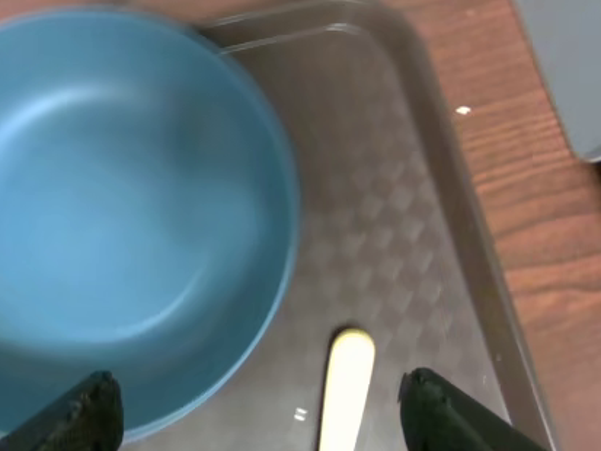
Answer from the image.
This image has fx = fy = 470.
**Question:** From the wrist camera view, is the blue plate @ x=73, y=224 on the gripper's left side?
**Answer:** Yes

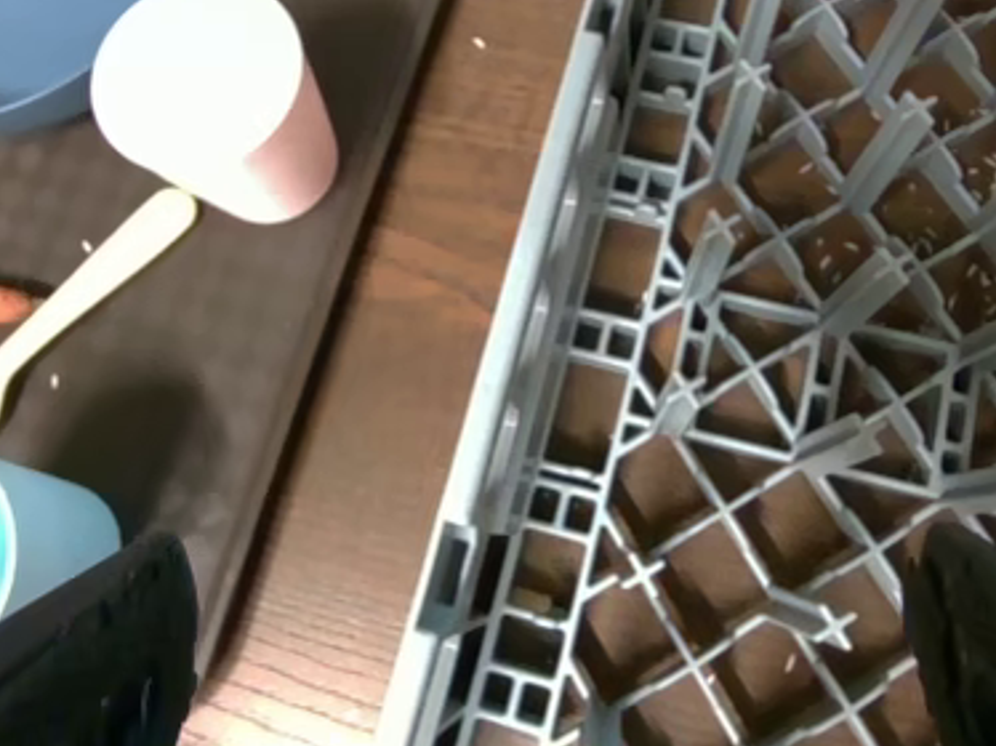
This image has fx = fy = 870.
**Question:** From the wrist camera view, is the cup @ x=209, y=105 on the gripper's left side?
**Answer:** Yes

